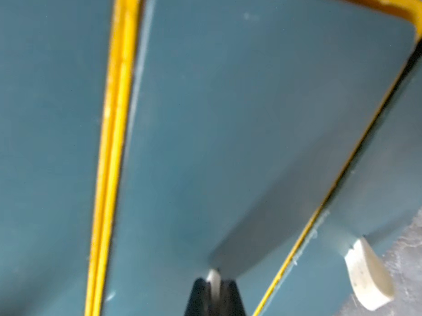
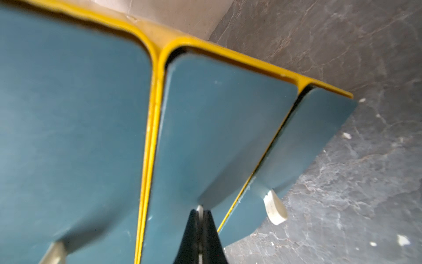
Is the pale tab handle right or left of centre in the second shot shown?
right
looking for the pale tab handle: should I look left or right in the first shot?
right
